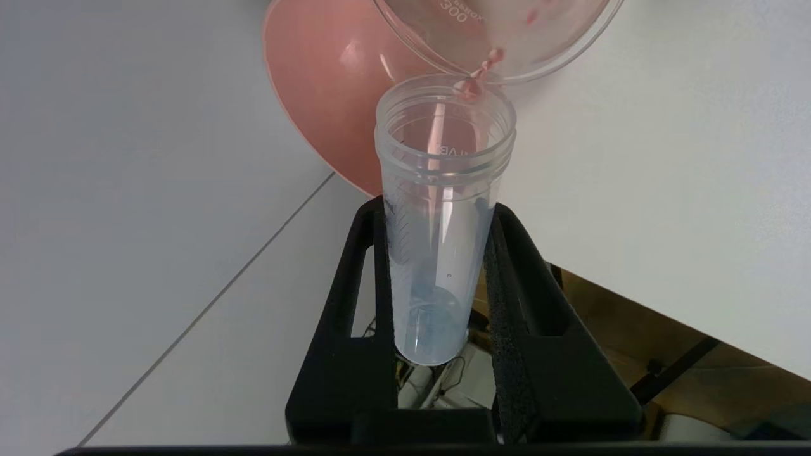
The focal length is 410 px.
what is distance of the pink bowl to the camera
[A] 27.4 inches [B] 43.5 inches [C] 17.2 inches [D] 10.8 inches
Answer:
D
